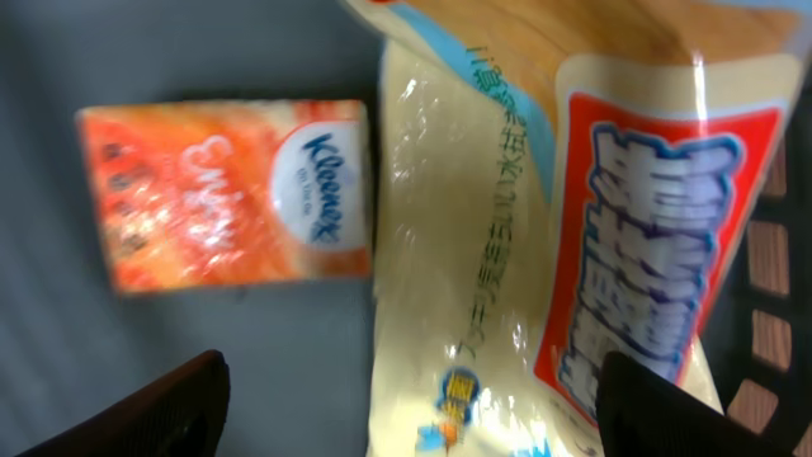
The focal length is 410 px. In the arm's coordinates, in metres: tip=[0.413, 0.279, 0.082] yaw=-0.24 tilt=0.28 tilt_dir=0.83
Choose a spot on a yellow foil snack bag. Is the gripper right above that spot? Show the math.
Yellow foil snack bag: at (588, 113)
Where the gripper would land: (389, 315)
Error right in the picture ≈ 0.036 m
Error up in the picture ≈ 0.058 m
Picture right, in the arm's axes = (cos(yaw), sin(yaw)) = (cos(-0.24), sin(-0.24)) = (0.971, -0.238)
Picture up, in the arm's axes = (-sin(yaw), cos(yaw)) = (0.238, 0.971)
Move = error right × picture right + error up × picture up = 0.036 × (0.971, -0.238) + 0.058 × (0.238, 0.971) = (0.049, 0.048) m
Goal = tip + move = (0.413, 0.279) + (0.049, 0.048) = (0.462, 0.327) m
Distance to move = √(0.049² + 0.048²) = 0.069 m
Lined up (within 0.02 m)? 0.069 ≥ 0.02, so no
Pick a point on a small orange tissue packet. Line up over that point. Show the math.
Small orange tissue packet: at (230, 178)
Where the gripper would land: (389, 315)
Error right in the picture ≈ -0.043 m
Error up in the picture ≈ 0.043 m
Picture right, in the arm's axes = (cos(yaw), sin(yaw)) = (cos(-0.24), sin(-0.24)) = (0.971, -0.238)
Picture up, in the arm's axes = (-sin(yaw), cos(yaw)) = (0.238, 0.971)
Move = error right × picture right + error up × picture up = -0.043 × (0.971, -0.238) + 0.043 × (0.238, 0.971) = (-0.032, 0.052) m
Goal = tip + move = (0.413, 0.279) + (-0.032, 0.052) = (0.381, 0.331) m
Distance to move = √((-0.032)² + 0.052²) = 0.061 m
Lined up to begin with (within 0.02 m)? 0.061 ≥ 0.02, so no
